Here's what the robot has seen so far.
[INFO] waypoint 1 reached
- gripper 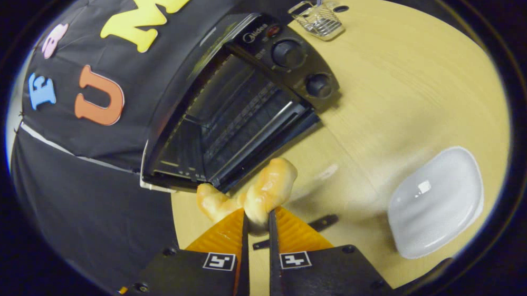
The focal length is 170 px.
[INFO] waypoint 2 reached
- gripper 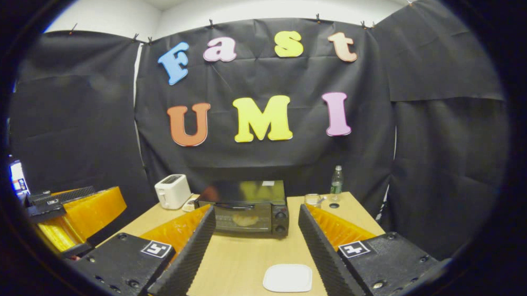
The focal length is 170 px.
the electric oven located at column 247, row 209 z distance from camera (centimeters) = 54.5
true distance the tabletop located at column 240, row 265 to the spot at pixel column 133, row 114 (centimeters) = 118.8
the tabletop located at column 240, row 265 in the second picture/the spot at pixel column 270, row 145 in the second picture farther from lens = spot at pixel column 270, row 145 in the second picture
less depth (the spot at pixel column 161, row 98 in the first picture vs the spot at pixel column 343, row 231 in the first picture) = spot at pixel column 343, row 231 in the first picture
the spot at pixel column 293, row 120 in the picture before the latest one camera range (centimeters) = 26.1
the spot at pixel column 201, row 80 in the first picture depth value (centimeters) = 15.9
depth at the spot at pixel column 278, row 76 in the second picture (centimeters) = 100.9
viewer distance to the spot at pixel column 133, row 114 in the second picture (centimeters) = 90.3
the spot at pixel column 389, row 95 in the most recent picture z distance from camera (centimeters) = 93.0
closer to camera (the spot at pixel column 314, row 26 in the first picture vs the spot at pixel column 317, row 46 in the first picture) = spot at pixel column 314, row 26 in the first picture
